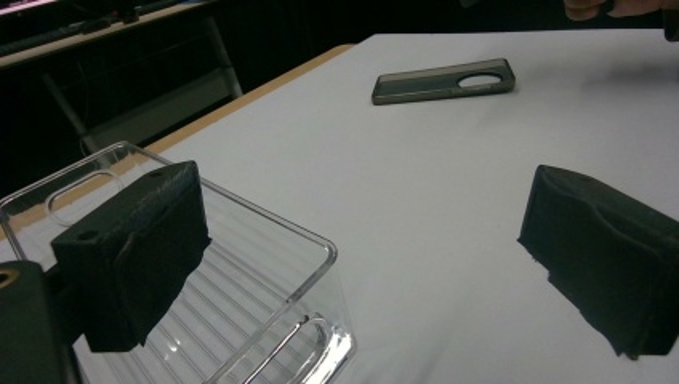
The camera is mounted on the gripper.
i need the depth for the spot at pixel 428,322
(Unit: millimetres) Leave out the unit. Answer: 191
I'd like to know the distance between the spot at pixel 554,133 and the spot at pixel 658,348. (Unit: millimetres) Leave out the unit. Answer: 297
Which one is closer to the lens, the spot at pixel 628,341 or the spot at pixel 554,133, in this image? Answer: spot at pixel 628,341
I want to know how far the spot at pixel 241,76 is from the camera. (Unit: millimetres) Leave out the unit. Answer: 2346
Of the spot at pixel 479,168 and the spot at pixel 630,280, which has the smaller depth? Answer: spot at pixel 630,280
Give the depth of the spot at pixel 658,348 relative to the camera. (Unit: millimetres) Leave out the unit. Answer: 62
The spot at pixel 479,168 is how far from the spot at pixel 630,280 (millimetres)? Leave out the unit. Answer: 242
